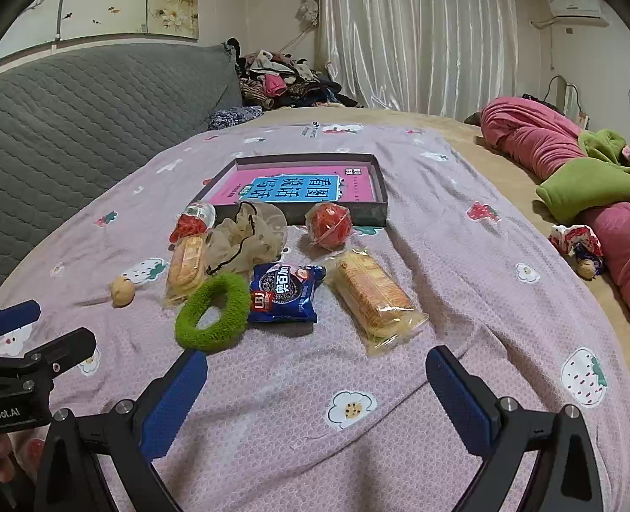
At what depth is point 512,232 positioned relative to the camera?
319mm

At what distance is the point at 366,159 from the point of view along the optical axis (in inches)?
20.58

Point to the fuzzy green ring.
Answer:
(212, 312)

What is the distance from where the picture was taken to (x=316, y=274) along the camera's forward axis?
247mm

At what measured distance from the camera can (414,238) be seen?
30.7 centimetres

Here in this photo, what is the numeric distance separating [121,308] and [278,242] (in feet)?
0.66

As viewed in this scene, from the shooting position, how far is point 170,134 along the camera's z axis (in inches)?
36.99

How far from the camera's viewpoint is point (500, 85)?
193.1 cm

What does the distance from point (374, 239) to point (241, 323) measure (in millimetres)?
197

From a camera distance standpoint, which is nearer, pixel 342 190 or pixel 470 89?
pixel 342 190

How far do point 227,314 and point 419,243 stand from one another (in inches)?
9.02

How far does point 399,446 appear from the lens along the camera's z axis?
0.429 ft

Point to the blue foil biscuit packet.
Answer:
(284,292)

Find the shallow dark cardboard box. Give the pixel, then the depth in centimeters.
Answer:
(381, 213), 35.2 centimeters

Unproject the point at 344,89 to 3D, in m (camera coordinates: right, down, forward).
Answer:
(0.280, -1.635, 2.206)

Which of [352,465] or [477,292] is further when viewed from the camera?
[477,292]

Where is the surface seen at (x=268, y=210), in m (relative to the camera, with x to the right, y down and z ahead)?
(-0.052, -0.051, 0.291)

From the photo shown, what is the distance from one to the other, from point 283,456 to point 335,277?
15.9 centimetres

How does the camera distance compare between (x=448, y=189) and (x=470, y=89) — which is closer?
(x=448, y=189)

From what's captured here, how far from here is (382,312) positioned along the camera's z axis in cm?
19.3
